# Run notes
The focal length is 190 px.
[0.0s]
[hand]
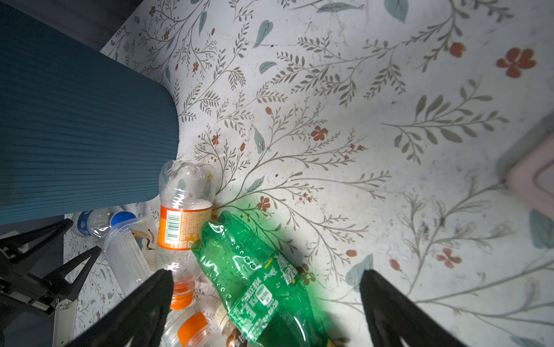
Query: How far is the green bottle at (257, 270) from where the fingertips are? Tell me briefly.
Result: About 8.8 cm straight-line.
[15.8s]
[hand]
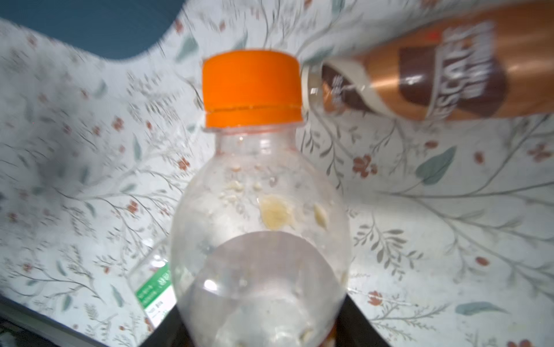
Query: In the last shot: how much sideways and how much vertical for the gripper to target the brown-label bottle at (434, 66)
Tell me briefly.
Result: Roughly 9.1 cm right and 8.7 cm up.
